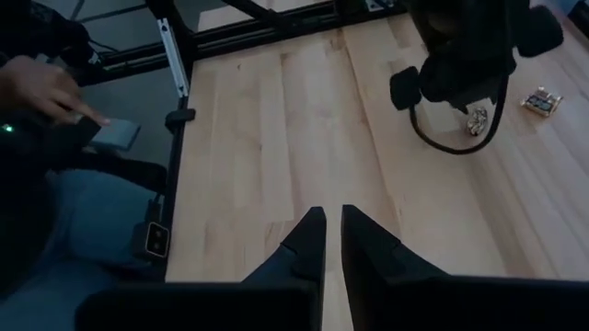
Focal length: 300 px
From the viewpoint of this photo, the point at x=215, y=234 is 0.446 m away.
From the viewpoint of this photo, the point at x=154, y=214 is 0.442 m away.
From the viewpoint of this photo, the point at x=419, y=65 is 0.536 m away.
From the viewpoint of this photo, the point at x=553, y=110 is 0.435 m away.
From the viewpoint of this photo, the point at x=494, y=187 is 0.403 m away.
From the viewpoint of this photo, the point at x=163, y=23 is 0.581 m away.
